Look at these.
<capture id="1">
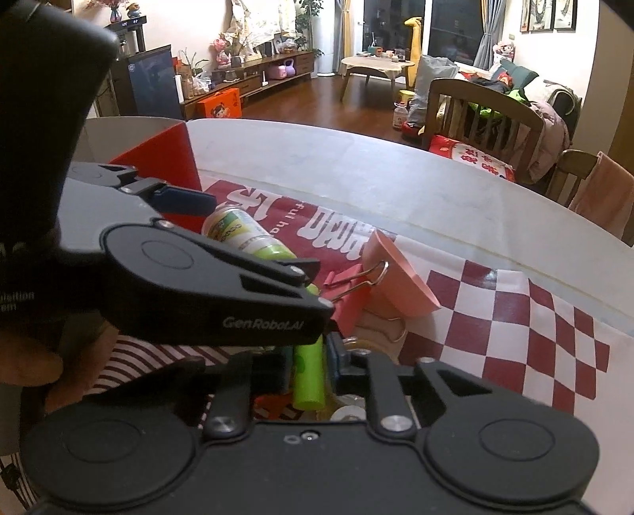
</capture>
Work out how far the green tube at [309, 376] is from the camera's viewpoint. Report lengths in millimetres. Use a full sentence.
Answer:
The range from the camera to the green tube at [309, 376] is 119 millimeters.
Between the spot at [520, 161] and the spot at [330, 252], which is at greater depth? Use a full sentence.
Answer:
Of the spot at [520, 161] and the spot at [330, 252], the one with the larger depth is the spot at [520, 161].
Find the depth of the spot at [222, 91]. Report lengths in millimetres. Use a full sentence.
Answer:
In this image, the depth of the spot at [222, 91] is roughly 2306 millimeters.
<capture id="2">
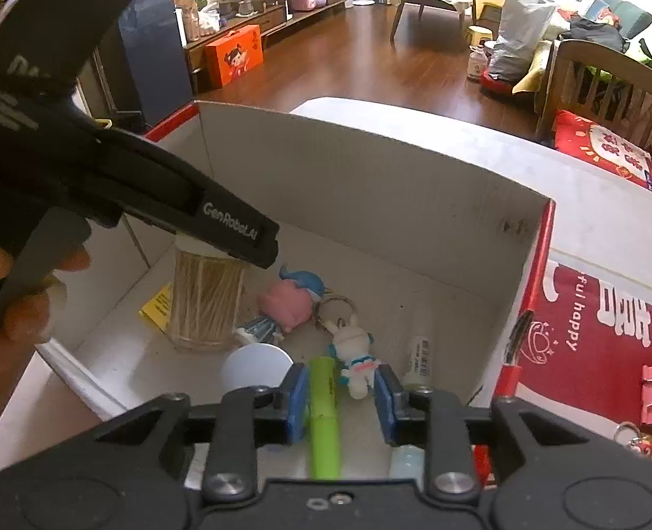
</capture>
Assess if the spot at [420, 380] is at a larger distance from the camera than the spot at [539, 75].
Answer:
No.
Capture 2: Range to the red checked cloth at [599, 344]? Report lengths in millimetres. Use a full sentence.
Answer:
Judging by eye, the red checked cloth at [599, 344] is 246 millimeters from the camera.
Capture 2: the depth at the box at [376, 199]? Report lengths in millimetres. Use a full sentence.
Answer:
The camera is separated from the box at [376, 199] by 270 millimeters.
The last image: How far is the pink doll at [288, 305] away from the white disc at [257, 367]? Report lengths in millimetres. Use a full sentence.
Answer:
The white disc at [257, 367] lies at a distance from the pink doll at [288, 305] of about 79 millimeters.
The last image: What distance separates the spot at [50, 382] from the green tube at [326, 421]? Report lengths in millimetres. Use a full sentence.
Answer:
The distance separating the spot at [50, 382] and the green tube at [326, 421] is roughly 222 millimeters.
